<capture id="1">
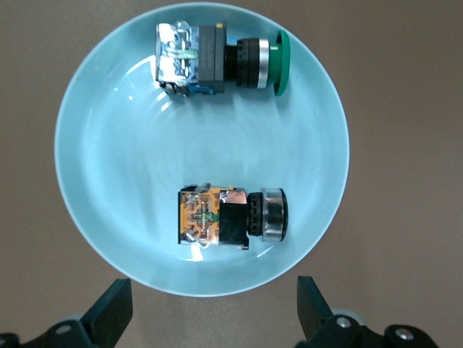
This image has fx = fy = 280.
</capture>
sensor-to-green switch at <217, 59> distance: 15.9 centimeters
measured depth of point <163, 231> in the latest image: 19.3 centimeters
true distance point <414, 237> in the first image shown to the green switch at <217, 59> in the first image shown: 19.0 centimeters
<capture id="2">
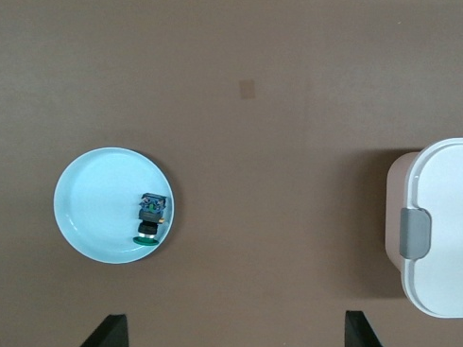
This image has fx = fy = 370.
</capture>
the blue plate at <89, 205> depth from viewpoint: 60.3 centimeters
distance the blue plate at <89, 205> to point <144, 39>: 27.4 centimeters
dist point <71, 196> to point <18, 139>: 11.9 centimeters
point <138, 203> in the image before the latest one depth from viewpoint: 19.0 centimeters
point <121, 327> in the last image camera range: 14.7 centimeters
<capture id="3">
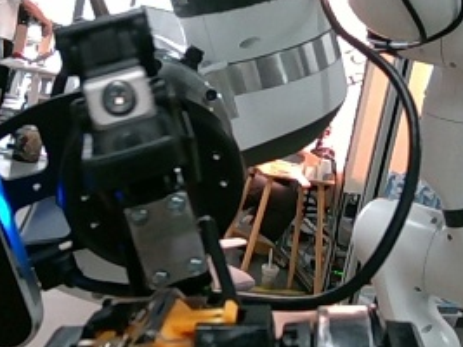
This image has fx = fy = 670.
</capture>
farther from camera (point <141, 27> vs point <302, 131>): point <302, 131>
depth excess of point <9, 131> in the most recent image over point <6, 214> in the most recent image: 5.8 centimeters
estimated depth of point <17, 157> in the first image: 18.4 centimeters
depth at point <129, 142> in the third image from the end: 18.6 centimeters
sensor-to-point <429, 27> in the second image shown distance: 55.5 centimeters
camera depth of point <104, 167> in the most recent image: 21.8 centimeters
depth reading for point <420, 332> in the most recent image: 87.8 centimeters
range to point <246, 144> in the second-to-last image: 58.6 centimeters
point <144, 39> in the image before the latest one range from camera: 57.6 centimeters
